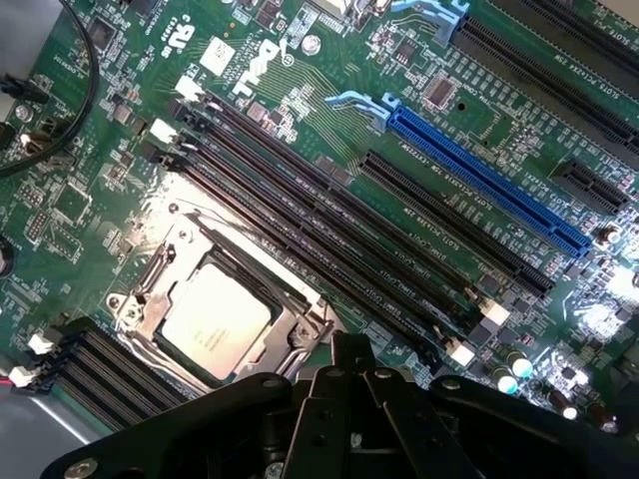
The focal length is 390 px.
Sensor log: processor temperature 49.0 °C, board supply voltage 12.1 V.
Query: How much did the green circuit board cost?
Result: The photo doesn't show what the board cost, so I can't tell.
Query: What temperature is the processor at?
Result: 49.0 °C
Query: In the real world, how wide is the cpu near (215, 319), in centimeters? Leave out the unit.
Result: 3.8
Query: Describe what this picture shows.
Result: A black gripper is held over a green computer motherboard with a processor in its socket, black memory slots and several expansion slots, one of them blue.
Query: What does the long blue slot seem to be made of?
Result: Mostly plastic.
